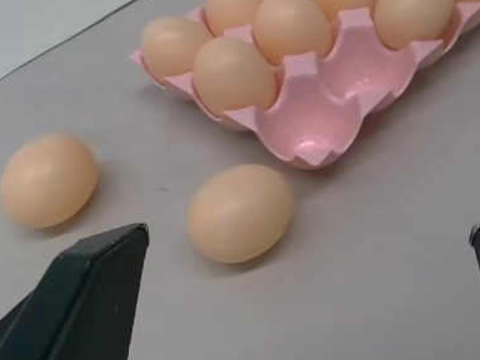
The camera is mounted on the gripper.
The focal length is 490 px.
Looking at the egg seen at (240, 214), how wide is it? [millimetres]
I'd put it at 47 millimetres.
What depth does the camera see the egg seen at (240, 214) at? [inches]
Approximately 7.6 inches.
